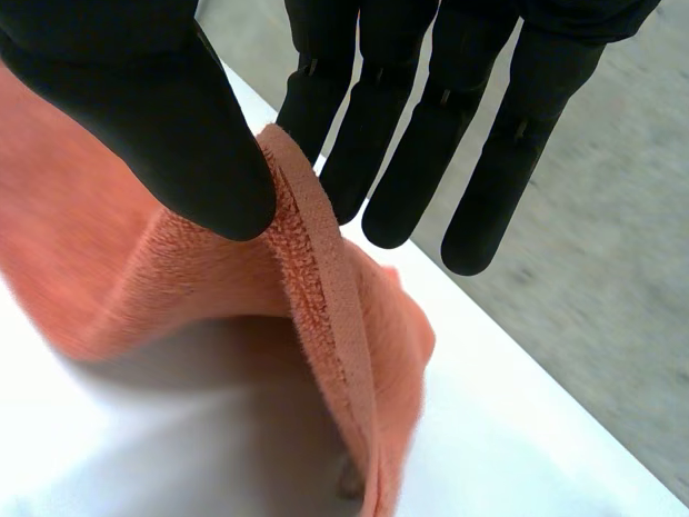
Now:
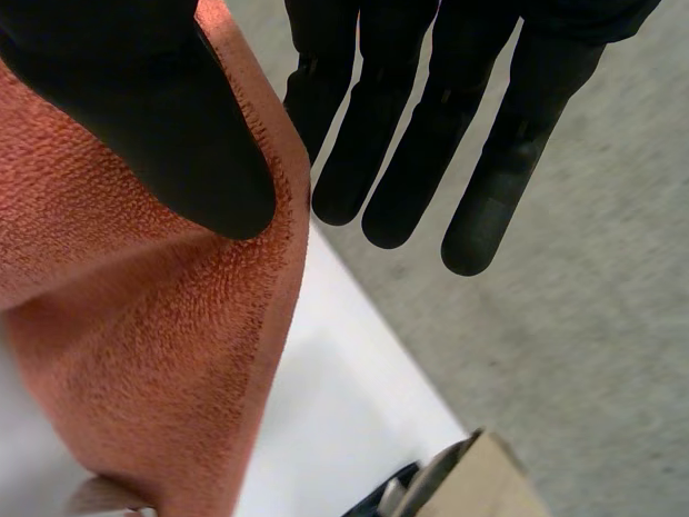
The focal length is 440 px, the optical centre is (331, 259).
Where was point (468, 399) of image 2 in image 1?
[657, 433]
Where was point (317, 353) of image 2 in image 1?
[450, 383]
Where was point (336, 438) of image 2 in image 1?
[506, 503]
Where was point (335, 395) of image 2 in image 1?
[487, 439]
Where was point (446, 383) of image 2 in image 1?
[617, 412]
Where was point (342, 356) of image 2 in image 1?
[481, 386]
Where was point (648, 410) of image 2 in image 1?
out of view
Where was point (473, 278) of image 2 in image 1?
[633, 267]
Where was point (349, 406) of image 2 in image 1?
[509, 453]
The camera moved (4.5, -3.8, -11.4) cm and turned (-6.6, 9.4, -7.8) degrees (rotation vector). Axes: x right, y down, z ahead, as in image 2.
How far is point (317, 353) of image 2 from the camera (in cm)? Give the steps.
In image 1: (450, 383)
Lens distortion: small
With the camera's turn undone = (450, 383) rotated by (6.6, -9.4, 7.8) degrees = (360, 337)
Disparity in x = 360 - 317 = 43 px
Pixels from centre = 360 - 331 = 29 px
Depth = (focal length * move right - pixels from centre * move ahead) / disparity = (440 * 4.5 - 29 * (-11.4)) / 43 = (1980 - (-330.6)) / 43 = 2310.6 / 43 = 53.7 cm
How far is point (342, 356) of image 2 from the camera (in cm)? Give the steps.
In image 1: (481, 386)
Lens distortion: small
With the camera's turn undone = (481, 386) rotated by (6.6, -9.4, 7.8) degrees = (387, 342)
Disparity in x = 387 - 342 = 45 px
Pixels from centre = 387 - 331 = 56 px
Depth = (focal length * move right - pixels from centre * move ahead) / disparity = (440 * 4.5 - 56 * (-11.4)) / 45 = (1980 - (-638.4)) / 45 = 2618.4 / 45 = 58.2 cm
